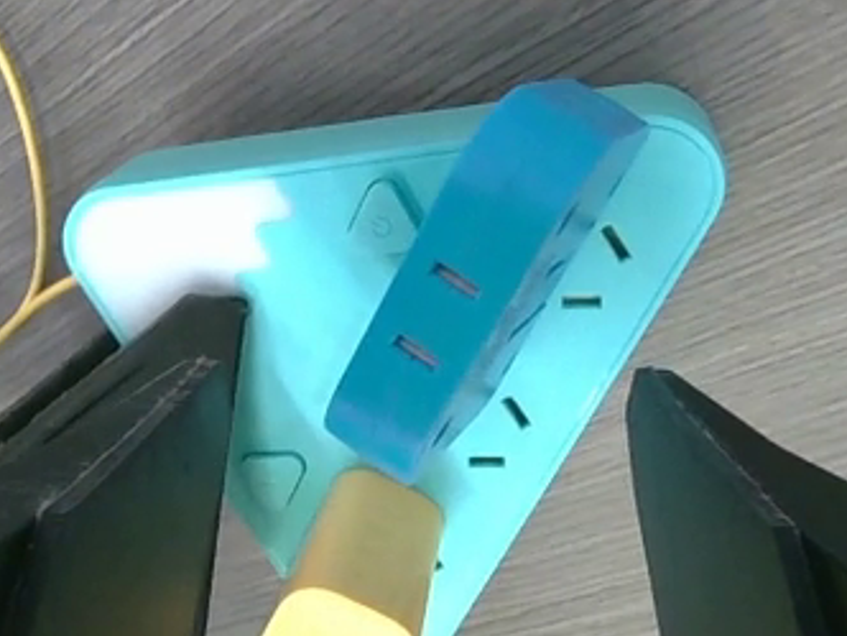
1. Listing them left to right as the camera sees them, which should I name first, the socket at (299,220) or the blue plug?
the socket
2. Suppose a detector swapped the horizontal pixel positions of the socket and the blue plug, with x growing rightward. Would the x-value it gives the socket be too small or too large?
too large
